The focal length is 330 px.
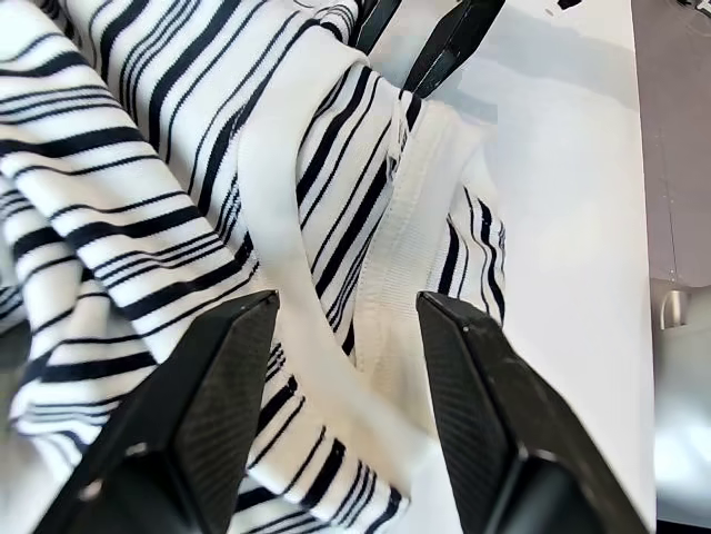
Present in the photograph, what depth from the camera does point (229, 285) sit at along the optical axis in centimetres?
9.9

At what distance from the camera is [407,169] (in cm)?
14.9

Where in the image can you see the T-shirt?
(167, 166)

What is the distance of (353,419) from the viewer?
98mm

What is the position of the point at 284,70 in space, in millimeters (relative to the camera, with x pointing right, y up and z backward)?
(-27, 80, -125)

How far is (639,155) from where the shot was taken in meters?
0.233

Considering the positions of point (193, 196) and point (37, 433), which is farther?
point (193, 196)

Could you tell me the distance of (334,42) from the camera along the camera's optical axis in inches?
5.26

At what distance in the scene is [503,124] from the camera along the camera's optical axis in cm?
20.8

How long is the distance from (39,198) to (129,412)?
0.215 feet

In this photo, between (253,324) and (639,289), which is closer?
(253,324)

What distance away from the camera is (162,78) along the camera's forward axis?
118mm

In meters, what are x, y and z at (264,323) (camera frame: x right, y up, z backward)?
(-0.024, -0.009, -0.085)

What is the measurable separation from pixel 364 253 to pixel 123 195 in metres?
0.079

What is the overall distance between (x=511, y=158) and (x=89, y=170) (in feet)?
0.651

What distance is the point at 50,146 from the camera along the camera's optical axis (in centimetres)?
9.1

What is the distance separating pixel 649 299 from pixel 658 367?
0.039m

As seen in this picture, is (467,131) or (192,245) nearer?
(192,245)
